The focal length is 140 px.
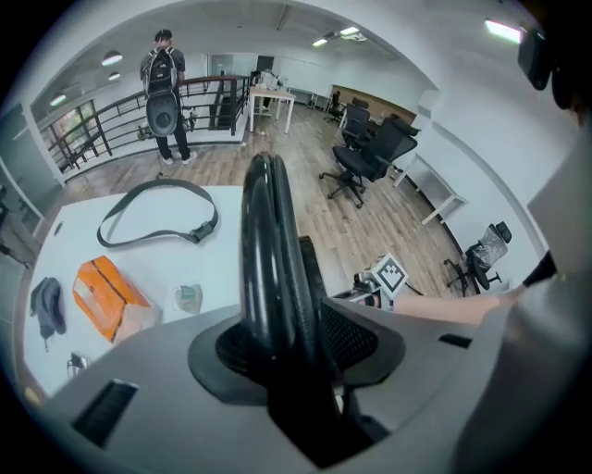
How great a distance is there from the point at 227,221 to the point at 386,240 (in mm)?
1657

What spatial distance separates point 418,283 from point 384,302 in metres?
1.591

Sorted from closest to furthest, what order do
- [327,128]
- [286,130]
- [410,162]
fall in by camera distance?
[410,162]
[286,130]
[327,128]

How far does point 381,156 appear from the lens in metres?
1.347

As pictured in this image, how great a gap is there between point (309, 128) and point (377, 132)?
2.285 meters

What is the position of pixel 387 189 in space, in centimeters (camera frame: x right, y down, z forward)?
(159.6, -77.0, 212.9)

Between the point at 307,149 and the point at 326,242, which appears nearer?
the point at 326,242

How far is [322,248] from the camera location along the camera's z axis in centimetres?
120.6

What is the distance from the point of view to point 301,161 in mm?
1948

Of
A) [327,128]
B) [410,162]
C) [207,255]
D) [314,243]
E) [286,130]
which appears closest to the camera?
[207,255]

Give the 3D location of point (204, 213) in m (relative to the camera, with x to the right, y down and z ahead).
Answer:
(-0.193, -0.042, 0.264)

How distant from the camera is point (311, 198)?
1.529 meters

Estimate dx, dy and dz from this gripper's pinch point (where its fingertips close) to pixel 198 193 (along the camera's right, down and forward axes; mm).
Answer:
(-230, -145, 163)

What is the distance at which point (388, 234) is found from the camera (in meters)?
1.496

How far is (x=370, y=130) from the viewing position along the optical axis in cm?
277.2

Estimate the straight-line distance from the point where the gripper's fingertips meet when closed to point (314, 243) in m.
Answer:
1.124

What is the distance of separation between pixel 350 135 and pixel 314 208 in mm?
997

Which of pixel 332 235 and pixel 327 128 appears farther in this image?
pixel 327 128

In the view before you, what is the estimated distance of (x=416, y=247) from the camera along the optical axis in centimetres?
149.1

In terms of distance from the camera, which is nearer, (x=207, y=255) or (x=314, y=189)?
(x=207, y=255)

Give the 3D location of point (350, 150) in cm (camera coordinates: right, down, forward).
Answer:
(64.3, -98.5, 145.4)

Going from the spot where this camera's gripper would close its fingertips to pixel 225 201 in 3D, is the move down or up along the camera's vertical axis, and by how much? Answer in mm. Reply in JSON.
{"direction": "up", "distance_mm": 127}

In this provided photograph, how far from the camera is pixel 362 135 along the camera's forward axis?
1.863 metres

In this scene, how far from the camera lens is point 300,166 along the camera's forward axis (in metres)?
1.868

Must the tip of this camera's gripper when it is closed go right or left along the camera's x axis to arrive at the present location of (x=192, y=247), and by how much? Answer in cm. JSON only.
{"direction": "left", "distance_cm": 19.8}

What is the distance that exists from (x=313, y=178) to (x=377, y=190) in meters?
1.125

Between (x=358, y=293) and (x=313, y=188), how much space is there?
5.054 ft
